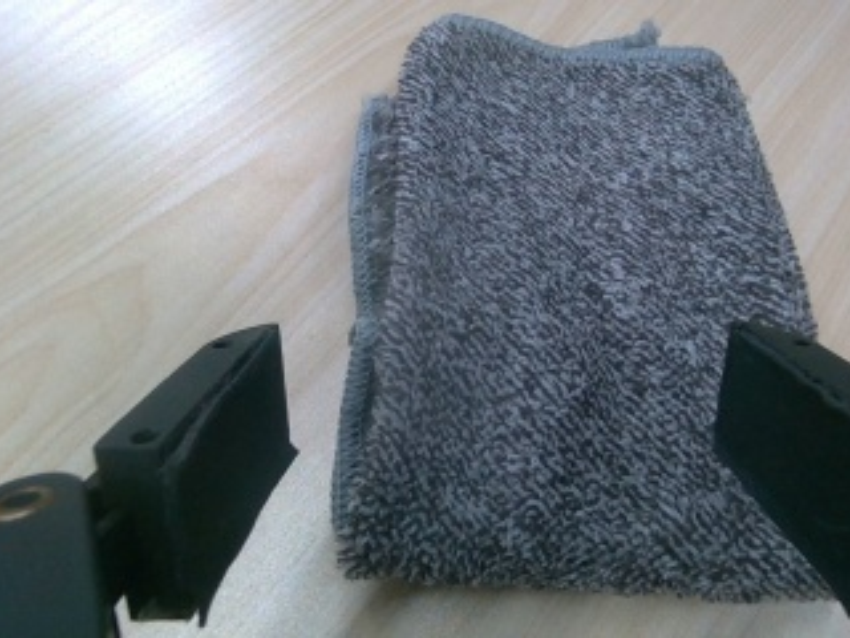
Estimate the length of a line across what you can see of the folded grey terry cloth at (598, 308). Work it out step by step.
Actual span ≈ 10.4 cm
Opposite edges: (356, 298), (810, 317)
Apparent span = √((810 - 356)² + (317 - 298)²) = 454 px
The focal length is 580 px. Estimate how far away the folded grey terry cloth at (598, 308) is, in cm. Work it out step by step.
Depth = focal length × actual span / apparent span = 580 × 10.4 / 454 = 13.3 cm
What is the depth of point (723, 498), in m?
0.114
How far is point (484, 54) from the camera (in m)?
0.164
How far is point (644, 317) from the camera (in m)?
0.129
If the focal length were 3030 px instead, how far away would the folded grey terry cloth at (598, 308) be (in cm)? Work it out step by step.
Depth = focal length × actual span / apparent span = 3030 × 10.4 / 454 = 69.4 cm
